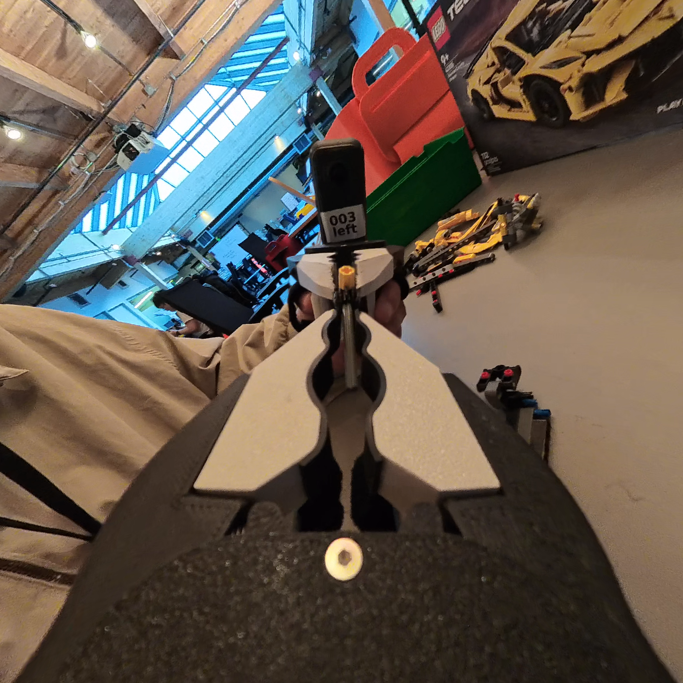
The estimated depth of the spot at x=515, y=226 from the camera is 34.1cm.
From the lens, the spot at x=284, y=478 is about 6.6cm away.
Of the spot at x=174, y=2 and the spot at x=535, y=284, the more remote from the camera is the spot at x=174, y=2.
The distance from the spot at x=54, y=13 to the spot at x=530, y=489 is 485.8cm.
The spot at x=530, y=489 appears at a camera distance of 6.2cm.
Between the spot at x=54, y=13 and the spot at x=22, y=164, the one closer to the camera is the spot at x=54, y=13.
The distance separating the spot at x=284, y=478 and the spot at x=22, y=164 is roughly 579.9cm.
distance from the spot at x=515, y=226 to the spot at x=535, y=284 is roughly 9.3cm
